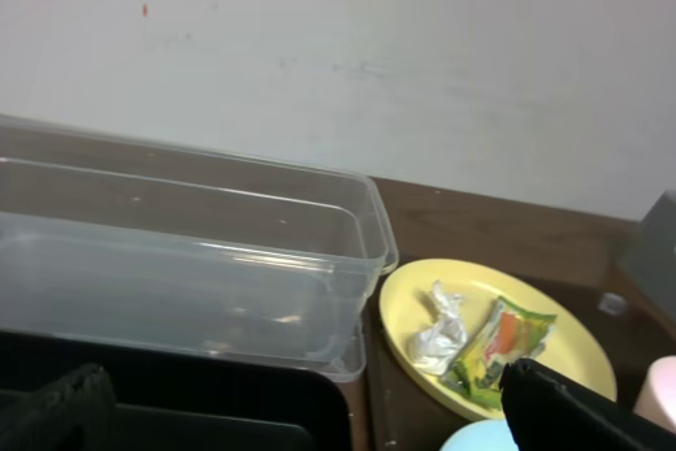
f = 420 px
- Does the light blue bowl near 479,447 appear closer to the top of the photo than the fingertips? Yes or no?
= No.
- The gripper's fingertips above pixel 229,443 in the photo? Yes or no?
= Yes.
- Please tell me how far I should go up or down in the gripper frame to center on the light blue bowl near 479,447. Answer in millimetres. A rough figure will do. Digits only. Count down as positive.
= 133
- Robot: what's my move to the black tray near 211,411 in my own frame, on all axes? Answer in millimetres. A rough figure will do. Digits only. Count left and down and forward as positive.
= (57, 139, 114)
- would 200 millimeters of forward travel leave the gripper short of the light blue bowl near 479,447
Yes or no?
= No.
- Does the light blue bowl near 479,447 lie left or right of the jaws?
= right
